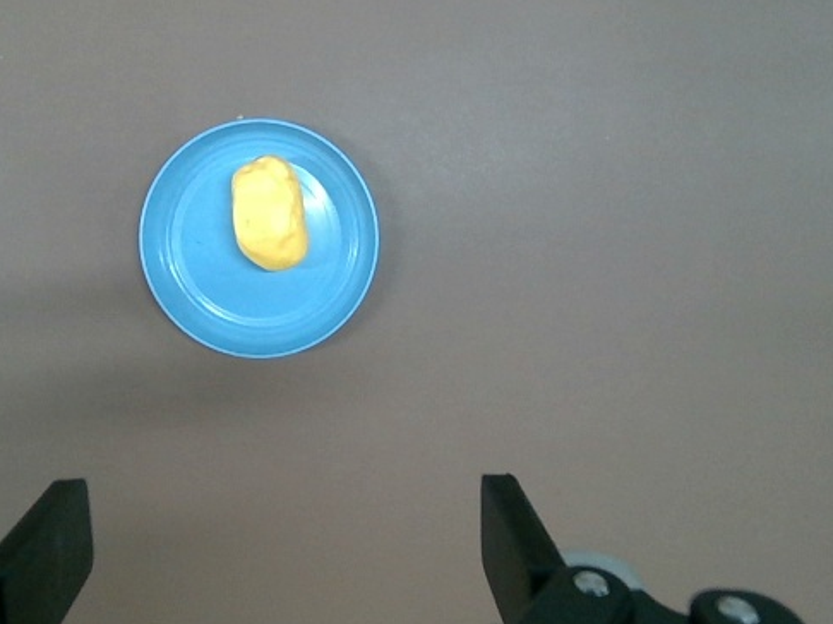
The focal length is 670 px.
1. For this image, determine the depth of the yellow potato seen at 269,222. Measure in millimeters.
About 517 mm.
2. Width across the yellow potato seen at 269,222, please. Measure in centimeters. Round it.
About 5 cm.
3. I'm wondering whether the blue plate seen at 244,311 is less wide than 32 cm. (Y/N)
Y.
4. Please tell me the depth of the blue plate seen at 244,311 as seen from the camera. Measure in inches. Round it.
About 22 in.
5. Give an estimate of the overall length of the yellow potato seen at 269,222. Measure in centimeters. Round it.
About 9 cm.
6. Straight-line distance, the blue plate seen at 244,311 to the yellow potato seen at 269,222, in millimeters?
About 92 mm.
